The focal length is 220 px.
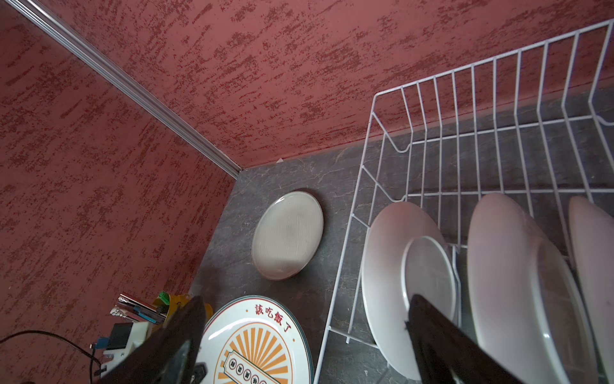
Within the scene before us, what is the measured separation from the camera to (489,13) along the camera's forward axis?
304 millimetres

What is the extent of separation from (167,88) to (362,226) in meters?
0.609

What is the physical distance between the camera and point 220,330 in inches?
14.24

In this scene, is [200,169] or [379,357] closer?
[379,357]

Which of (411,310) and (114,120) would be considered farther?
(114,120)

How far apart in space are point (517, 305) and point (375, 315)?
10.6 centimetres

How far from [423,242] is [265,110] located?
462mm

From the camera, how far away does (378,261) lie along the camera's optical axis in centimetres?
22.3

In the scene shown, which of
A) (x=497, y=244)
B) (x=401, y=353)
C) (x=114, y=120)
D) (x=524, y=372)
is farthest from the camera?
(x=114, y=120)

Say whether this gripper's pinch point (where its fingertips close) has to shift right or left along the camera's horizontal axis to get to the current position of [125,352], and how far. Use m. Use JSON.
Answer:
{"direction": "left", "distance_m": 0.252}

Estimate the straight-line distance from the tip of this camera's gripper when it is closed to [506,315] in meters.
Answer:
0.149

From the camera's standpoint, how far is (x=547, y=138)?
0.324 meters

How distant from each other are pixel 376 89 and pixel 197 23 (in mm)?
371

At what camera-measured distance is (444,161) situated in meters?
0.397

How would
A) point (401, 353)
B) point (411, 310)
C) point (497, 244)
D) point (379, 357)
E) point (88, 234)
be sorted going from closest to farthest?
point (411, 310)
point (497, 244)
point (401, 353)
point (379, 357)
point (88, 234)

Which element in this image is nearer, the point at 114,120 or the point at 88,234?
the point at 88,234

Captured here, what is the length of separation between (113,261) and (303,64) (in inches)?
25.31

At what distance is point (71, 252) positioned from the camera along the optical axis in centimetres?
49.3

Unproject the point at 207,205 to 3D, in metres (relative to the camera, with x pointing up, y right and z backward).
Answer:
(-0.057, -0.341, -0.767)

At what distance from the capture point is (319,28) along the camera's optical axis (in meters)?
0.371

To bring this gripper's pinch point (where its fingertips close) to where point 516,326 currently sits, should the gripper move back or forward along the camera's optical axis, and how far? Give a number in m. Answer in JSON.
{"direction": "forward", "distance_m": 0.049}

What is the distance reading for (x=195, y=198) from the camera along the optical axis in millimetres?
735

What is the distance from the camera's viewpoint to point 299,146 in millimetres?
658

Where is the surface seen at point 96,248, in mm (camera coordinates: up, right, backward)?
(-137, -507, -527)

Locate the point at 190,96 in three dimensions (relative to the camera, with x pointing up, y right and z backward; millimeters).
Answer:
(234, -310, -592)

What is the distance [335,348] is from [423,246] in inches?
8.62

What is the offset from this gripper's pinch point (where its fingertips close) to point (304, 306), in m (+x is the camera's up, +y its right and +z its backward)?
(-0.161, 0.002, -0.318)
